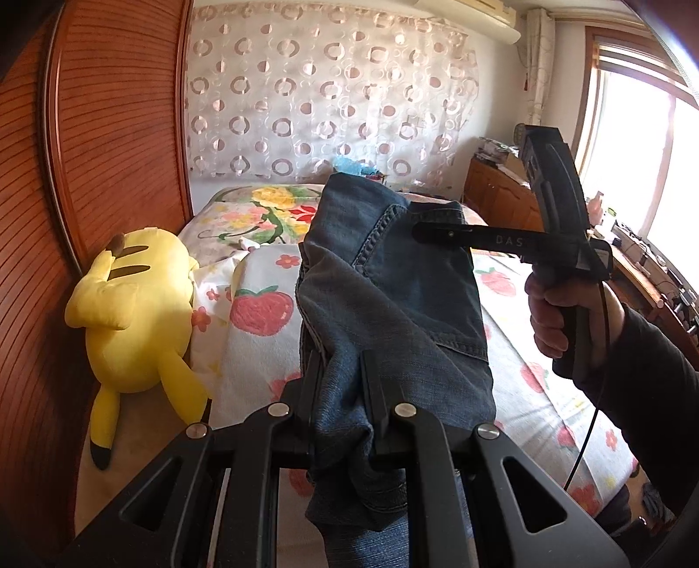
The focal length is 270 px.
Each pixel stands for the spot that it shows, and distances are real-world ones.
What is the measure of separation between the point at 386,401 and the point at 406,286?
9.6 centimetres

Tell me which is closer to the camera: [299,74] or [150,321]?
[150,321]

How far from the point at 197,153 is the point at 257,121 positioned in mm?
518

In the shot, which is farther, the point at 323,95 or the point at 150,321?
the point at 323,95

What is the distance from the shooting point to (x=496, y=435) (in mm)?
61

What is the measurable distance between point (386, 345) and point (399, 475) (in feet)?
0.195

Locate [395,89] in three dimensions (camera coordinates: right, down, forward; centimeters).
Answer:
(38.7, -151.5, 154.8)

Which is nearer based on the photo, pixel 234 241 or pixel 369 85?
pixel 234 241

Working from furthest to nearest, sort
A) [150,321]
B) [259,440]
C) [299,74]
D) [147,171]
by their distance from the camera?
1. [299,74]
2. [147,171]
3. [150,321]
4. [259,440]

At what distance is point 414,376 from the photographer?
0.386 ft

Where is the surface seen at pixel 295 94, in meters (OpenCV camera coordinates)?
(-0.329, -1.408, 1.498)

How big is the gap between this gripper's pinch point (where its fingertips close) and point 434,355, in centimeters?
4.6

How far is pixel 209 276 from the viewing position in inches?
22.89

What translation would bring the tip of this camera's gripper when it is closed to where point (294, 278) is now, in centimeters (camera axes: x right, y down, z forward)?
(-6.3, -5.7, 21.6)

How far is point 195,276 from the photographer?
0.570m

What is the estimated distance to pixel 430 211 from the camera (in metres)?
0.194

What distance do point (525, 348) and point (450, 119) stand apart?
2.116 metres

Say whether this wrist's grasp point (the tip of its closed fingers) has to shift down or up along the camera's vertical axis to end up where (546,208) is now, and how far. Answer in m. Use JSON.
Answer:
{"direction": "up", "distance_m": 0.097}

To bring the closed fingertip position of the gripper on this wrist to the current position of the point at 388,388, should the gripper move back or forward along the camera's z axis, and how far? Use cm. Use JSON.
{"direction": "back", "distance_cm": 3.7}

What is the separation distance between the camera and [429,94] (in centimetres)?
156.4

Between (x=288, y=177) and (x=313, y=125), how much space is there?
44.5 cm

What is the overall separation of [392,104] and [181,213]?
164.2 centimetres

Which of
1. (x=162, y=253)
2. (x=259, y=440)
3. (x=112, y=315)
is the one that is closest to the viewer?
(x=259, y=440)

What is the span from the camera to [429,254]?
18.8 centimetres

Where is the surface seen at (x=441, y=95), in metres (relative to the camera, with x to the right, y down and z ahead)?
(0.757, -1.540, 1.565)

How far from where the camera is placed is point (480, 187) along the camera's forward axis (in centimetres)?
192.6

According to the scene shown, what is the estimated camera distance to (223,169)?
1763 mm
